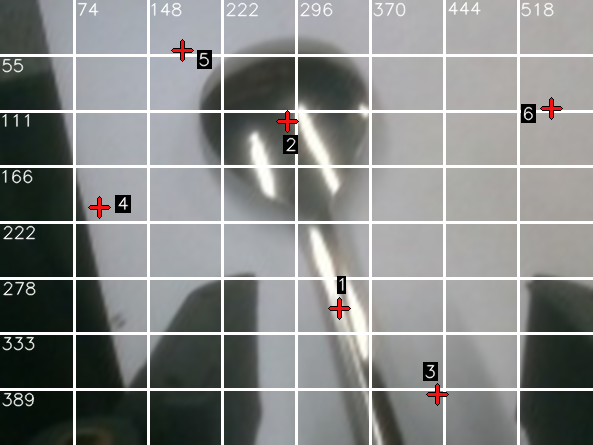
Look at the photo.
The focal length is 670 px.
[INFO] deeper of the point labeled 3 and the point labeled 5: The point labeled 5.
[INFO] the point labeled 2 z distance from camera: 14.8 centimeters.
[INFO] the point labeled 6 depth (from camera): 14.7 centimeters.
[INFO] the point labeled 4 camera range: 15.1 centimeters.
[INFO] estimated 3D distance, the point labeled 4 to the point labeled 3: 8.4 centimeters.
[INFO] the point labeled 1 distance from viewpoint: 13.2 centimeters.
